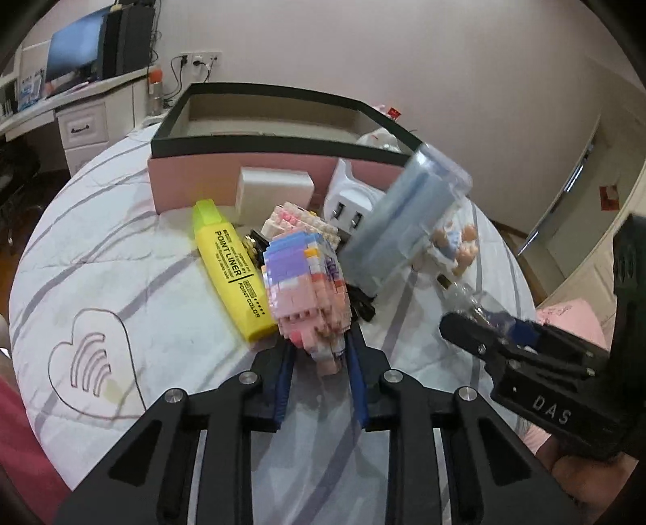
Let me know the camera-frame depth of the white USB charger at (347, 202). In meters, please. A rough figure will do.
I'd say 0.15 meters.
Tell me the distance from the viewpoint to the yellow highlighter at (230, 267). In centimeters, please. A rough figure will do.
Roughly 13 centimeters.
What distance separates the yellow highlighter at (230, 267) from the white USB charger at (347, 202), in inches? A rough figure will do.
Best guess: 3 inches.
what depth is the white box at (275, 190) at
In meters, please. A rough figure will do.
It's about 0.16 meters away.
